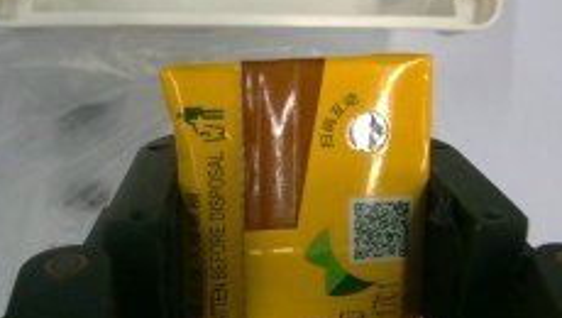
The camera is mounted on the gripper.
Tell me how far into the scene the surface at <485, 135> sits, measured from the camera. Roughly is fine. ~29 cm.
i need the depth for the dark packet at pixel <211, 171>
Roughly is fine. I can't tell, because I don't see any dark packet.
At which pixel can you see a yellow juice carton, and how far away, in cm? <301, 243>, 9 cm
